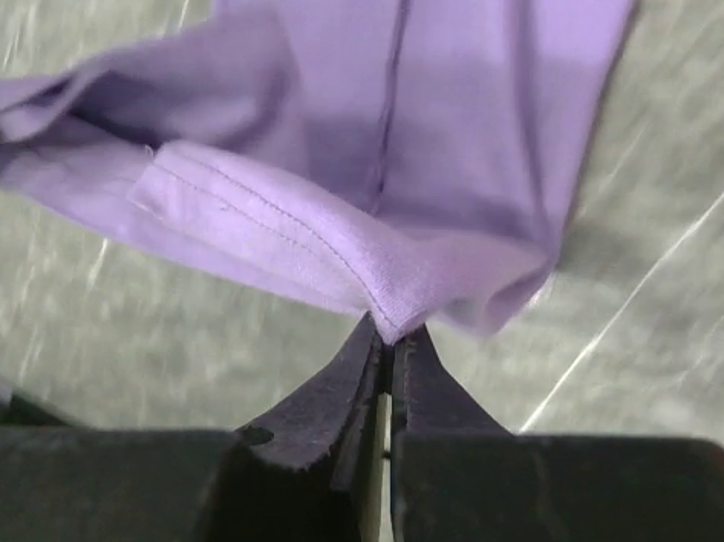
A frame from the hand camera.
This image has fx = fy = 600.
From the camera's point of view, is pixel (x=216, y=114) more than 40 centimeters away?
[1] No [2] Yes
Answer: [1] No
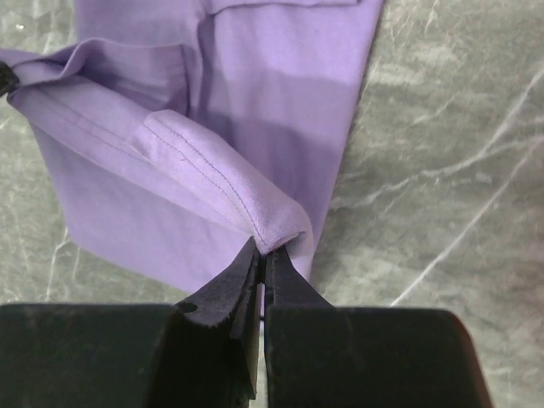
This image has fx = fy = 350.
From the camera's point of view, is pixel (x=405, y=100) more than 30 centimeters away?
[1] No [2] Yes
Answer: [1] No
